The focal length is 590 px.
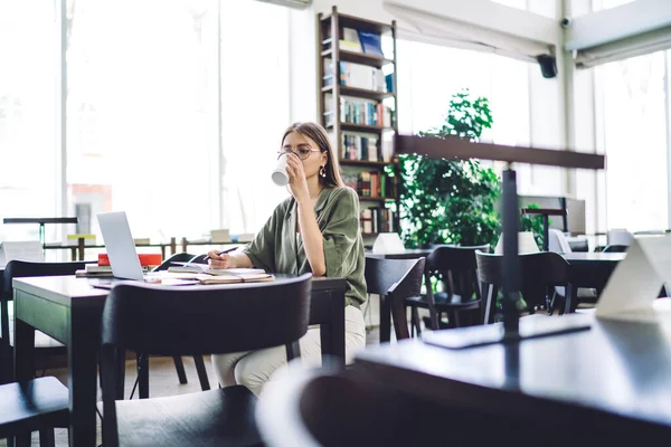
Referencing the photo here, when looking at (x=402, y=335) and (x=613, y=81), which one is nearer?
(x=402, y=335)

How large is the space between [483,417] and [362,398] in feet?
0.37

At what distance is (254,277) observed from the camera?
1661 mm

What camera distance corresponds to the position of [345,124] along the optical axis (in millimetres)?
5277

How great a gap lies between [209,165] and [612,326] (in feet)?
15.5

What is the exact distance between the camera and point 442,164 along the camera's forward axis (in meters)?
5.69

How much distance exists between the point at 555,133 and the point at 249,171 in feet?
14.8

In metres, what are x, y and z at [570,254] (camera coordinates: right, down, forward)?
(1.36, 0.18, 3.40)

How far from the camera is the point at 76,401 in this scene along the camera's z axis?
4.23ft

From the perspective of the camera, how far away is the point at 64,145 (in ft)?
14.7

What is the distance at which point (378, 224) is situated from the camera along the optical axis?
217 inches

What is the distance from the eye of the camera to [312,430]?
48 centimetres

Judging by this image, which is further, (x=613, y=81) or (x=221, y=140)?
(x=613, y=81)

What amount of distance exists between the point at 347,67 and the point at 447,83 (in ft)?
7.31

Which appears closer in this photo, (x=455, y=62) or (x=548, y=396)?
(x=548, y=396)

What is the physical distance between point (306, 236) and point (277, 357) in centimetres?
41

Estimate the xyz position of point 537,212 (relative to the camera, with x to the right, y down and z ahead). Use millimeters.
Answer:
(1371, -72, 3998)

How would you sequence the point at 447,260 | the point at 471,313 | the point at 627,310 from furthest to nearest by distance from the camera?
the point at 471,313 > the point at 447,260 > the point at 627,310

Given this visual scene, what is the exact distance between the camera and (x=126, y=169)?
4.78 meters

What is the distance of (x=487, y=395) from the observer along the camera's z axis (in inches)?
20.0

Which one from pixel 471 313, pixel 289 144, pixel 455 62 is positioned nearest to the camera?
pixel 289 144

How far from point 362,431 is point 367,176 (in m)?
4.96

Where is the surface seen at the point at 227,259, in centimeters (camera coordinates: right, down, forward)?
(-40, 13, 218)
